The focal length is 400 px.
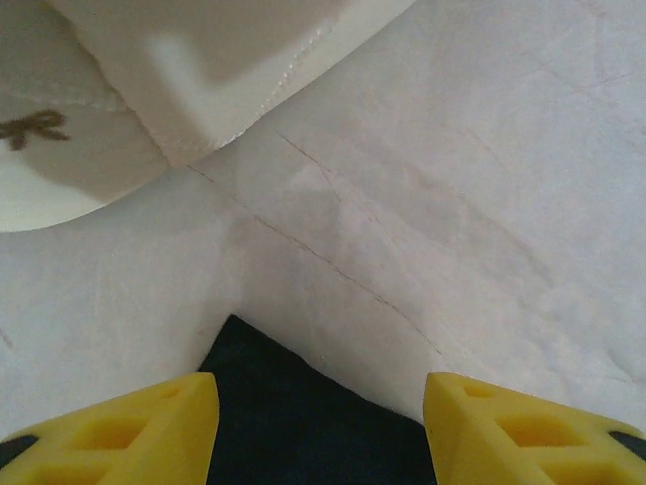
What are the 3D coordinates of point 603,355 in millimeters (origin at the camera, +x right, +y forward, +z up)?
(85, 116, -33)

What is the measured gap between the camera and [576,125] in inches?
4.45

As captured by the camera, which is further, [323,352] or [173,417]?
[323,352]

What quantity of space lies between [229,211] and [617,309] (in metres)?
0.116

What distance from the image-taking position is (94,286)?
0.105 meters

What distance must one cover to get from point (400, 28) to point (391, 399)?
10.3 centimetres

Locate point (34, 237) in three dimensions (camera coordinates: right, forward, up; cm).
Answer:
(-7.4, 10.3, 0.2)

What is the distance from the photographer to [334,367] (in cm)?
11.0

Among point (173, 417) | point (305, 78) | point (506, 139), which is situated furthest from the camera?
point (506, 139)

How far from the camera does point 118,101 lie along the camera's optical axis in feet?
0.199

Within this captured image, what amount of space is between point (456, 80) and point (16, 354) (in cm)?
14.0

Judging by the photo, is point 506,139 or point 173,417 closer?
point 173,417

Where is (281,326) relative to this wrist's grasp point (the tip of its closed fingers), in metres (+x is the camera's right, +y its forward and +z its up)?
(-0.011, 0.016, 0.012)

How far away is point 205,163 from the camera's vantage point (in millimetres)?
106

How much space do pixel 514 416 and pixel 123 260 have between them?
3.82 inches

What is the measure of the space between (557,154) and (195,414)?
0.116 meters

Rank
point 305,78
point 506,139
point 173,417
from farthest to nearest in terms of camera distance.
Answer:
point 506,139 > point 305,78 > point 173,417

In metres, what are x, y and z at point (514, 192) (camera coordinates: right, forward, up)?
(0.056, 0.112, 0.015)

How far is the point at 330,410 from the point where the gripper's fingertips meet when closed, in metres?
0.019

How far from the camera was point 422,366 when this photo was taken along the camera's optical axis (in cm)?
11.2

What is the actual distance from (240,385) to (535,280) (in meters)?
0.088

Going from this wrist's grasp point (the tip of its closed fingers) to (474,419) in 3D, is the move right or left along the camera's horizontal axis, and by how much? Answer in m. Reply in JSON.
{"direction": "right", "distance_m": 0.026}

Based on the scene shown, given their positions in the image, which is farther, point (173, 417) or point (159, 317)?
point (159, 317)

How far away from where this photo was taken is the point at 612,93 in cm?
11.4

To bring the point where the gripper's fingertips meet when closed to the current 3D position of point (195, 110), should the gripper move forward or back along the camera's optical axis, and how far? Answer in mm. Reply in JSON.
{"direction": "back", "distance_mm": 22}

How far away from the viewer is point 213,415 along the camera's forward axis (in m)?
0.090

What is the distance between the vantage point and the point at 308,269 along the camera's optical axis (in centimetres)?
10.9
